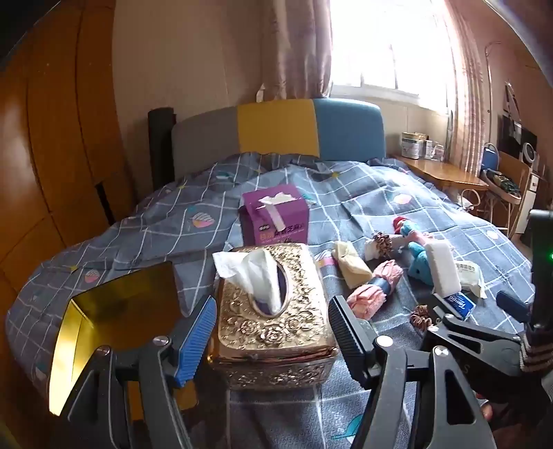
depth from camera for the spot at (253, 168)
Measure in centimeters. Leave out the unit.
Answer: 96.9
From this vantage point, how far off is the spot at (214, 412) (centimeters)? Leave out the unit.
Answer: 18.7
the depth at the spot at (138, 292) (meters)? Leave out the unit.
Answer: 0.357
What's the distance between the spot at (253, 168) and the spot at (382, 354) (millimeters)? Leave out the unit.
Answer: 993
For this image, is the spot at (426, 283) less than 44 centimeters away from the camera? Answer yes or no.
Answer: Yes
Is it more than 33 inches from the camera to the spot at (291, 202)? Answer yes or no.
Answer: No
